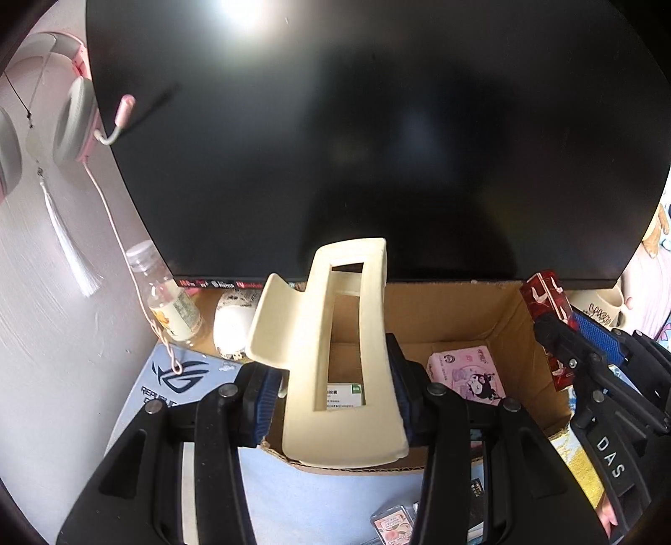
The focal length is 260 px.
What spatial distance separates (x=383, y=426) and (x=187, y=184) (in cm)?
20.7

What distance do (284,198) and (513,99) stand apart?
179 mm

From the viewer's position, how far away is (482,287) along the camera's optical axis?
0.22m

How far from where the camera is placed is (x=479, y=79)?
0.338 ft

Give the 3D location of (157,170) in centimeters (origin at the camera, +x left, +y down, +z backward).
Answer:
(14.2, -8.6, -16.4)

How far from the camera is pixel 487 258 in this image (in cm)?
20.5

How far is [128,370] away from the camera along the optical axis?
28.0 centimetres

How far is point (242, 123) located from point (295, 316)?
0.13 metres

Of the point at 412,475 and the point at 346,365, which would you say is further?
the point at 346,365

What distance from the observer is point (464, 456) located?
4.4 cm

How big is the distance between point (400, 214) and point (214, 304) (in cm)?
30.7

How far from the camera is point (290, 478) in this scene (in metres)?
0.19

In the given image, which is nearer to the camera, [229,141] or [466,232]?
[229,141]

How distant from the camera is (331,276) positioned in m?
0.12

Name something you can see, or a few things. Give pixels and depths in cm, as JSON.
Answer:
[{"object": "small bottle", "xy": [168, 294], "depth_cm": 26.4}, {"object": "red box", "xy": [545, 298], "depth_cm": 11.3}, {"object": "pink cartoon pack", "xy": [466, 373], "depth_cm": 21.0}, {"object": "open cardboard box", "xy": [516, 319], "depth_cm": 22.3}]

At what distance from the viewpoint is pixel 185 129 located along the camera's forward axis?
0.460 ft

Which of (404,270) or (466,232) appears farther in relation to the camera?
(404,270)

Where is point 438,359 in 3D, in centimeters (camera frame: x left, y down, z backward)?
(-10.3, 8.3, -22.8)
